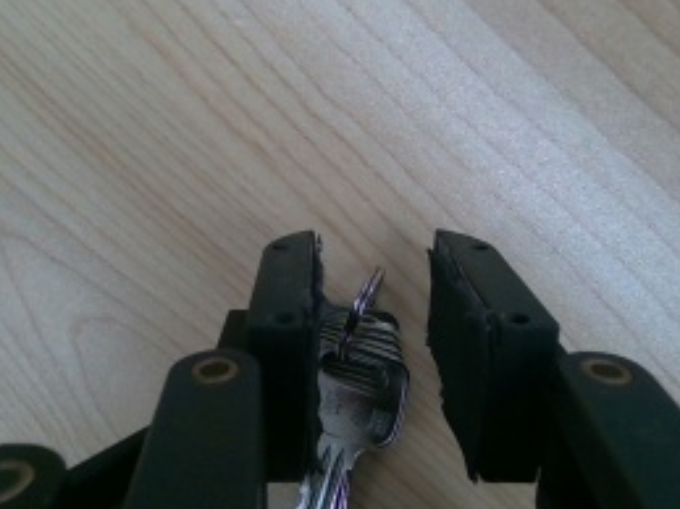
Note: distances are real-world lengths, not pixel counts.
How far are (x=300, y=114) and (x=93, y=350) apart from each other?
0.072 metres

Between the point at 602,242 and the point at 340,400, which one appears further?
the point at 602,242

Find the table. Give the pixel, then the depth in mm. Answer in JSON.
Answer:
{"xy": [98, 129], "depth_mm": 129}

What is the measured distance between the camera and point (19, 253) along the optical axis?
131 mm

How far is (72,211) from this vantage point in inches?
5.11

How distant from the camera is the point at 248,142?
0.126 meters

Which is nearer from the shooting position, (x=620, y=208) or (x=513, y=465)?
(x=513, y=465)

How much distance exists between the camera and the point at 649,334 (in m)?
0.120

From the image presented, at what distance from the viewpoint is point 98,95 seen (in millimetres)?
128

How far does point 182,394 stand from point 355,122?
77 mm

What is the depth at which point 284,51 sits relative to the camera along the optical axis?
0.125m

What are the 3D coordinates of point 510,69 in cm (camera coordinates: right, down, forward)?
(3.6, -3.9, 12.1)

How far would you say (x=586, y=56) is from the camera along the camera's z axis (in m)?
0.119

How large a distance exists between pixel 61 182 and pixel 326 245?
0.208 ft

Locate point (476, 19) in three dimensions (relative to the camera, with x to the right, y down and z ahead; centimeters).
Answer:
(2.9, -5.0, 12.1)

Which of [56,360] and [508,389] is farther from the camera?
[56,360]

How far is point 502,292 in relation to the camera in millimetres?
79
